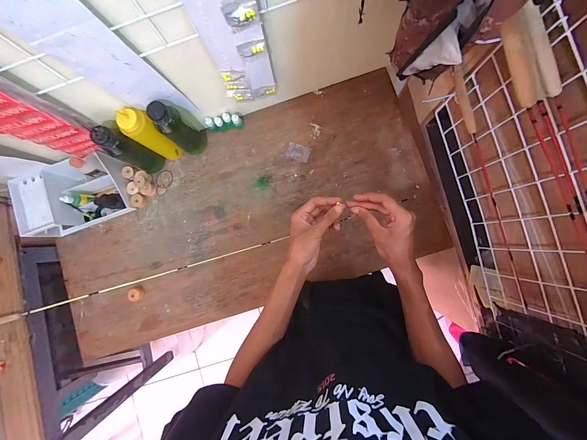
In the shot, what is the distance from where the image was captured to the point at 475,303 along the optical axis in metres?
0.712

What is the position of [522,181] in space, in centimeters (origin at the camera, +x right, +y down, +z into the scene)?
(40.7, -6.9, 46.9)

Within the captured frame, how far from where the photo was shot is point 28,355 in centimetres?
61.3

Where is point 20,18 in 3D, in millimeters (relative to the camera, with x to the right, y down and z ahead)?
(-333, -247, 322)

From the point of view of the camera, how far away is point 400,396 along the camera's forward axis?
0.937ft

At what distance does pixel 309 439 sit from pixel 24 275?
0.791 m

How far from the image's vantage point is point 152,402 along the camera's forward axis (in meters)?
1.374

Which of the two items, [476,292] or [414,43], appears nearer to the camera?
[414,43]

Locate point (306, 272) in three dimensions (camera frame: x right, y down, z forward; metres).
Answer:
(0.021, 0.089, 0.449)

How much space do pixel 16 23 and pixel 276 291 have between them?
49.0 centimetres

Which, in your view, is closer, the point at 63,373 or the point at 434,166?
the point at 434,166

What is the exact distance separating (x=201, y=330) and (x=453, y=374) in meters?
1.267

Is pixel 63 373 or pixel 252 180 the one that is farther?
pixel 63 373

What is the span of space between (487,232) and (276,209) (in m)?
0.494

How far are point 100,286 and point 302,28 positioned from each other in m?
0.786

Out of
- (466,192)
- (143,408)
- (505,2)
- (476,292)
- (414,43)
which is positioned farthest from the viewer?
(143,408)

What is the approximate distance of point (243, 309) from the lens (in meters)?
0.687

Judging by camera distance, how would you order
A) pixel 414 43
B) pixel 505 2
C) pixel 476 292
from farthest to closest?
pixel 476 292, pixel 414 43, pixel 505 2

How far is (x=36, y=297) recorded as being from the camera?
68.3 centimetres

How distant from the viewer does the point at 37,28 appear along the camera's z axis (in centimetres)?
33.9

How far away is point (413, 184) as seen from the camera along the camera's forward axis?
0.665 metres

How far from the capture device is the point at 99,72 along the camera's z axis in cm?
43.1

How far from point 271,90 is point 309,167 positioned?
7.98 inches
